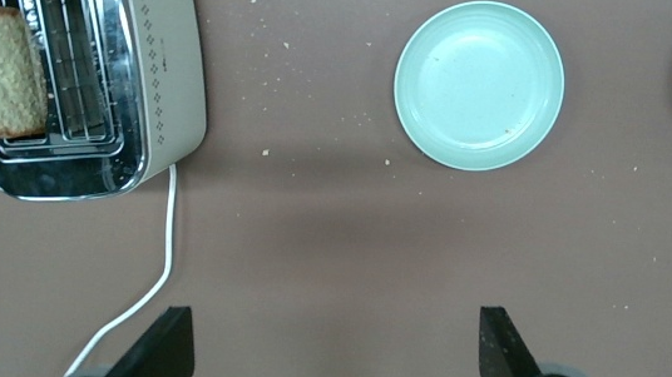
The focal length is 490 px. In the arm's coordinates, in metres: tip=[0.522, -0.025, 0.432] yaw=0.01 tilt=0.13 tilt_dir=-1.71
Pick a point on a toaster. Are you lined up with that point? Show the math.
Toaster: at (152, 67)
Spot straight below the gripper: (367, 106)
Offset right in the image ≈ -0.188 m
Offset up in the image ≈ 0.065 m
Image right, in the arm's axes = (cos(yaw), sin(yaw)) = (cos(0.01), sin(0.01)) = (1.000, 0.010)
Image up, in the arm's axes = (-sin(yaw), cos(yaw)) = (-0.010, 1.000)
Move = offset right · image right + offset up · image up = -0.188 · (1.000, 0.010) + 0.065 · (-0.010, 1.000) = (-0.189, 0.063) m
Goal = tip + move = (0.522, -0.025) + (-0.189, 0.063) = (0.333, 0.038) m
Length of the move = √((-0.189)² + 0.063²) = 0.199 m
Lined up (within 0.02 m)? 0.199 ≥ 0.02, so no
